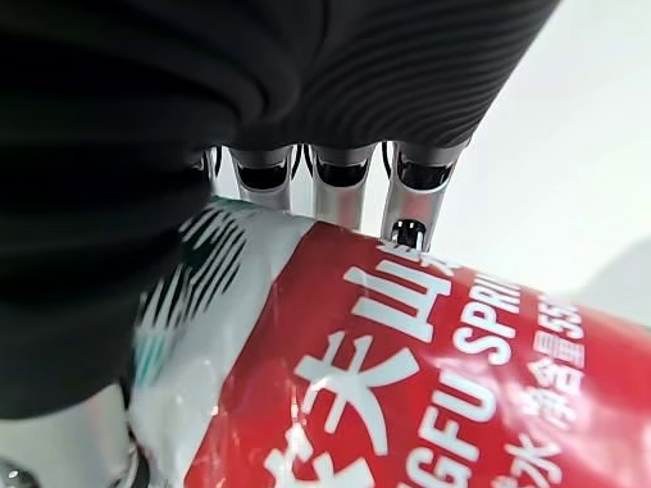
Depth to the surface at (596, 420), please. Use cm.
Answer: Approximately 6.7 cm.
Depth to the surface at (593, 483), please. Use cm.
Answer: Approximately 6.2 cm.
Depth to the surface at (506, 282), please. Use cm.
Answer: Approximately 9.4 cm.
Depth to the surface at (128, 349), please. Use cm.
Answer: Approximately 6.3 cm.
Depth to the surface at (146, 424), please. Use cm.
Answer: Approximately 7.6 cm.
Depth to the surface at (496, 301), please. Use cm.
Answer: Approximately 8.4 cm.
